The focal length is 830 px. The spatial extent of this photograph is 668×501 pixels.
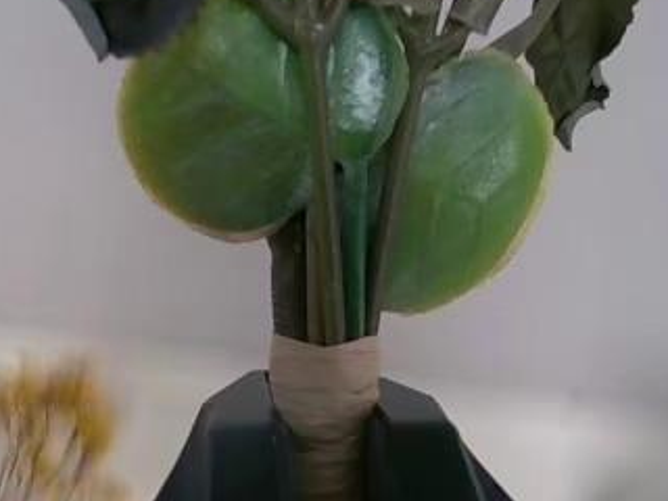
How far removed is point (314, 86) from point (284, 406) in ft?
0.10

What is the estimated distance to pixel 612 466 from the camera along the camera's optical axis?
327mm

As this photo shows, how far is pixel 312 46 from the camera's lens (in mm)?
77

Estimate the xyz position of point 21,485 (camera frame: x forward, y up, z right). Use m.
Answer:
(0.263, -0.080, -0.106)

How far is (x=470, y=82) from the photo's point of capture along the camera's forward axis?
0.283 ft

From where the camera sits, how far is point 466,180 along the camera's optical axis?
85 millimetres

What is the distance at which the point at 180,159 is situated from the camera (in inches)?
3.12

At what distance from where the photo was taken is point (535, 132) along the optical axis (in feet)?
0.29

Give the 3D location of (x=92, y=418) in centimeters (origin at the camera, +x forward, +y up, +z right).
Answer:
(28.3, -6.0, -8.6)

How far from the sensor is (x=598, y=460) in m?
0.33

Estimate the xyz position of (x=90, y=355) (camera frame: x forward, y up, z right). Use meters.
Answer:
(0.297, -0.039, -0.090)

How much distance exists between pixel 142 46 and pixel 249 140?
13mm

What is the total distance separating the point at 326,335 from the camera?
82 millimetres

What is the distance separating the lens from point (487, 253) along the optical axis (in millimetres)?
87

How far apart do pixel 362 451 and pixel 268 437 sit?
1.1 centimetres

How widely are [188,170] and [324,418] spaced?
0.03 meters
